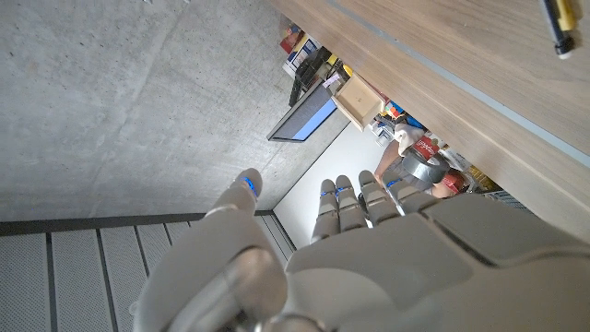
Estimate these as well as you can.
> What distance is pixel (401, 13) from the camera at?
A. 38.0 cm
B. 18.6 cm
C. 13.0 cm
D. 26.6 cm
D. 26.6 cm
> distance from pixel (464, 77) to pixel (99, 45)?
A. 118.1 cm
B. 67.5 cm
A. 118.1 cm
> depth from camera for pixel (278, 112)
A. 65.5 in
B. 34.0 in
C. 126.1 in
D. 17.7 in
A. 65.5 in
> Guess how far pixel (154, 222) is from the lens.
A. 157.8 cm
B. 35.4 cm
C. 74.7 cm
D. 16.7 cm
A. 157.8 cm
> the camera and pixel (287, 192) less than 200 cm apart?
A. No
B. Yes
A. No
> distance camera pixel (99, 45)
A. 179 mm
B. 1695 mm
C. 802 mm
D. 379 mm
C. 802 mm
